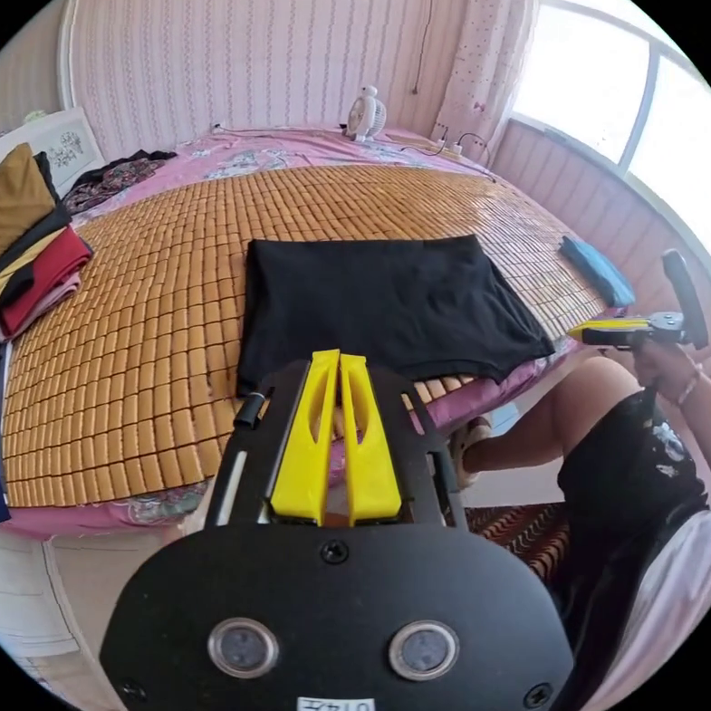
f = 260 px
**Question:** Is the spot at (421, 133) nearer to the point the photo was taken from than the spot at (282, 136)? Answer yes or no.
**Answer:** no

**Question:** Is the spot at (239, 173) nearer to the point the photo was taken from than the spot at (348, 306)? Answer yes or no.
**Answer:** no

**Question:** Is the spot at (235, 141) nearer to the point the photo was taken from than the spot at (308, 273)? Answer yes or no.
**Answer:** no

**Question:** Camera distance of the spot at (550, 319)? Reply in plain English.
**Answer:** Somewhere near 511 mm.

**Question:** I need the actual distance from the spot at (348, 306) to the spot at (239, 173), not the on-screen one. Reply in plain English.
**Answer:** 858 mm or so.

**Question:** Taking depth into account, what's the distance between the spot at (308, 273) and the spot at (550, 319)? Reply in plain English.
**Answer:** About 566 mm, straight-line.

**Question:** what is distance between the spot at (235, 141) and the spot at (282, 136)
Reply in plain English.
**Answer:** That's roughly 304 mm.

